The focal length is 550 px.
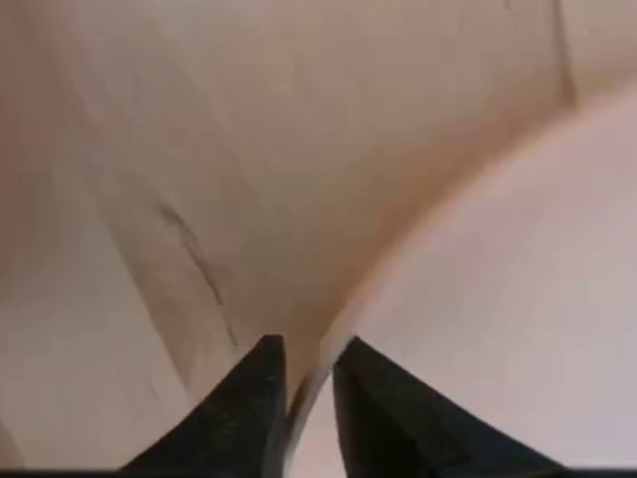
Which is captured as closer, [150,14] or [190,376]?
[150,14]

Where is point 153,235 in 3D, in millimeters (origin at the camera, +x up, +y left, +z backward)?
(1, 34, -108)

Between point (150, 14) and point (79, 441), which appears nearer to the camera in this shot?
point (150, 14)

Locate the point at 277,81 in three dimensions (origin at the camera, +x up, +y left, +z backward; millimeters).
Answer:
(29, 8, -102)

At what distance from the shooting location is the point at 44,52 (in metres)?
0.10

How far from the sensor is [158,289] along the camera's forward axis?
11.2 cm

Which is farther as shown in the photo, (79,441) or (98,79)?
(79,441)

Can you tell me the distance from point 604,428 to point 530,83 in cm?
7.7

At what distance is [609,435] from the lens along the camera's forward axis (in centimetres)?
12.4

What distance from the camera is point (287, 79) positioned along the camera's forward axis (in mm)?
102

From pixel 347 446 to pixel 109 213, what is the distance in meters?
0.06

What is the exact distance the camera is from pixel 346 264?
0.11 m

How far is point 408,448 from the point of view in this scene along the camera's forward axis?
0.217 ft

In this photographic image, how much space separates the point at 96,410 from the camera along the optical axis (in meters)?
0.12

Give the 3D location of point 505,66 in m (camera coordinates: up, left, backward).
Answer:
(0.031, -0.033, -0.103)

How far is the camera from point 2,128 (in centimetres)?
10.0

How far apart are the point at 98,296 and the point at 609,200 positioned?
10.3 cm

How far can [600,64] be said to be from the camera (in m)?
0.10

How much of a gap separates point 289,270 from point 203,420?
48 millimetres

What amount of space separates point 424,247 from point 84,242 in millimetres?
69
